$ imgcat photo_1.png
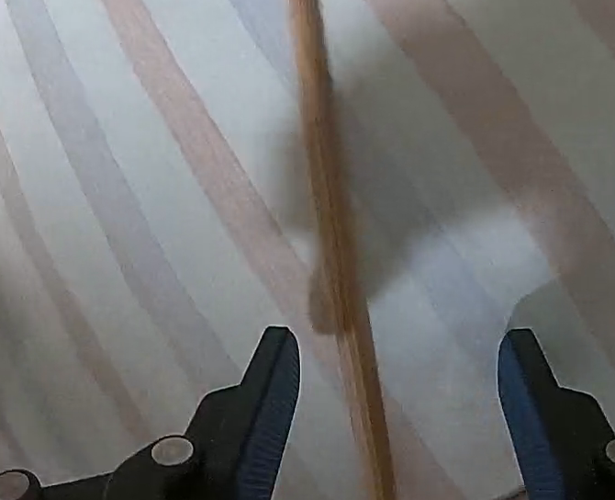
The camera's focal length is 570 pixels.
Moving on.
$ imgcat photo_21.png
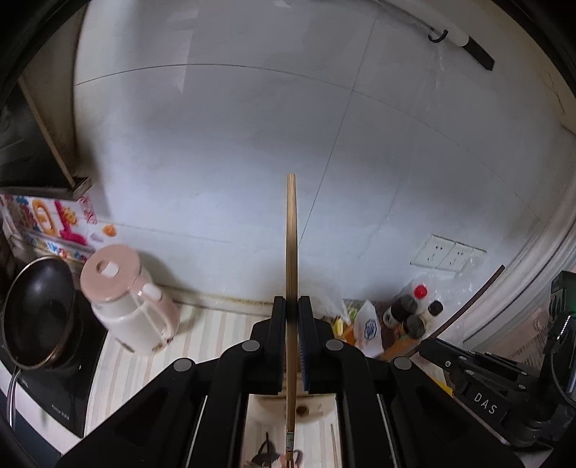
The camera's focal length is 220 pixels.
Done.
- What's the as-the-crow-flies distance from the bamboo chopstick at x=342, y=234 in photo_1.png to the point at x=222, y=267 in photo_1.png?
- 3.9 centimetres
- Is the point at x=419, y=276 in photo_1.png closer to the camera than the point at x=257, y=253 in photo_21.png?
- Yes
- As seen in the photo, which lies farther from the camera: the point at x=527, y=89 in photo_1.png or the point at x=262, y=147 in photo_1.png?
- The point at x=262, y=147 in photo_1.png
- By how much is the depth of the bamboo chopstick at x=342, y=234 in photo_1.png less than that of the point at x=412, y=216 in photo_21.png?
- 21.7 centimetres
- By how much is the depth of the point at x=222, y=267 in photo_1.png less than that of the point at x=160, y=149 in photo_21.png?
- 10.3 centimetres
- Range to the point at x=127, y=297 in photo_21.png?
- 28.2 centimetres
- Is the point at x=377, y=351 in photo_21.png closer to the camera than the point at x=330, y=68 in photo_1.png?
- No
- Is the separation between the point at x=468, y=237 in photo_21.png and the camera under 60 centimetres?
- Yes
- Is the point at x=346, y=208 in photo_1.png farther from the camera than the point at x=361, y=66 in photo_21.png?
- No
